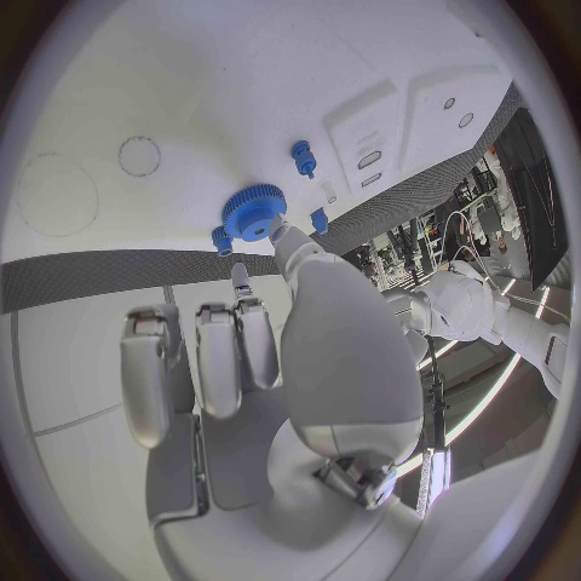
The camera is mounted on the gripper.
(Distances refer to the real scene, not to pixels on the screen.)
The spot at <208, 228> to the spot at <229, 212>, how far? No need to be exact. Don't use digits.
four centimetres
Could you estimate how far the spot at <179, 160> is from the camera? No need to be exact. Don't use digits.
seven centimetres
Depth-wise, which is further back, the spot at <208, 228> or the spot at <397, 248>?
the spot at <397, 248>
Check which of the spot at <320, 207> and the spot at <229, 212> is farther from the camera.
the spot at <320, 207>
Work out which of the spot at <414, 248> and the spot at <429, 240> is closer to the camera.
the spot at <414, 248>
